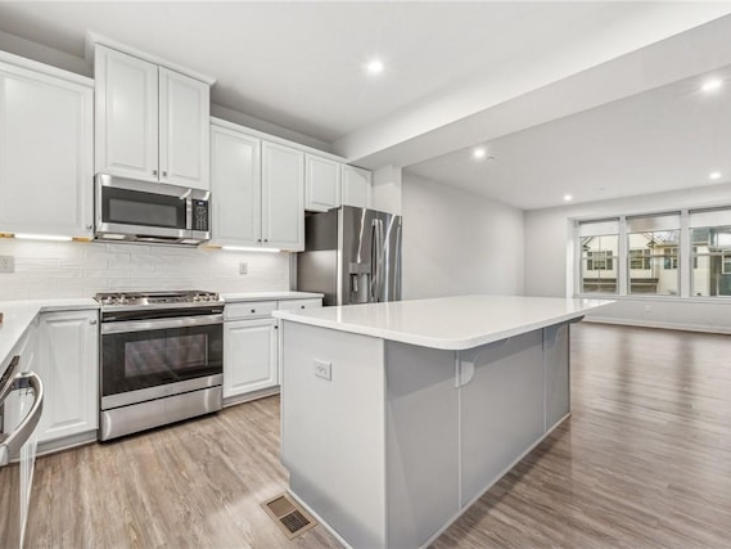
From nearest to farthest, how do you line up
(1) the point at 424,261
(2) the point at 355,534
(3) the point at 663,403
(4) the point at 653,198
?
1. (2) the point at 355,534
2. (3) the point at 663,403
3. (1) the point at 424,261
4. (4) the point at 653,198

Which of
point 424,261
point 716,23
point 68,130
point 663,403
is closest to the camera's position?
point 716,23

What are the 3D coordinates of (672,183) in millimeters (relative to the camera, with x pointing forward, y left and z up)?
(6348, -5386, 1602)

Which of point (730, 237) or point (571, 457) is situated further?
point (730, 237)

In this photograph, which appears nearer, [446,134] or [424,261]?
[446,134]

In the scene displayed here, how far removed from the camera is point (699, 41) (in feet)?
6.84

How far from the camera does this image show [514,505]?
68.6 inches

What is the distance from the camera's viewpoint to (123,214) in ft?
8.20

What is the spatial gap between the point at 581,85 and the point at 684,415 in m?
2.64

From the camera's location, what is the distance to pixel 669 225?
23.9 feet

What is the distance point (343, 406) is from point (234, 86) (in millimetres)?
2936

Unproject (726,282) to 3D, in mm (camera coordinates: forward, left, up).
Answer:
(6693, -6651, -145)

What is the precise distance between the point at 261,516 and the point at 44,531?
93 cm

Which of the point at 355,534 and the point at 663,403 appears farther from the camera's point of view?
the point at 663,403

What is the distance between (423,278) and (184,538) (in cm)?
473

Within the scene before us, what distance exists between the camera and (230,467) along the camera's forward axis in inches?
80.2

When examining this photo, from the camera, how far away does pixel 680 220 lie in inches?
281

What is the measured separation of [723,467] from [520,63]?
2882 mm

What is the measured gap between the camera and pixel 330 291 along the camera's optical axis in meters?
3.53

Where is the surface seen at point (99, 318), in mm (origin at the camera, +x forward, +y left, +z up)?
(2258, 1748, -288)

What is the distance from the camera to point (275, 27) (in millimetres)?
2353

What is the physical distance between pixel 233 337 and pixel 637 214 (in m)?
8.37

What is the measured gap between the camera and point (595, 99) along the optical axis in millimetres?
2732
